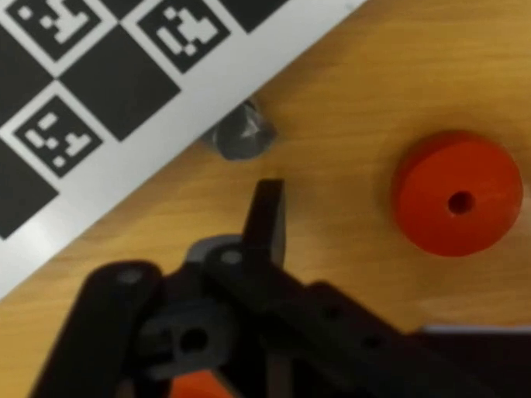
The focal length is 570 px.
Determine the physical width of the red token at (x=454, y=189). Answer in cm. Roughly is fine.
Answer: 4 cm
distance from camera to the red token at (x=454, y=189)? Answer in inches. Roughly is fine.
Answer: 6 in
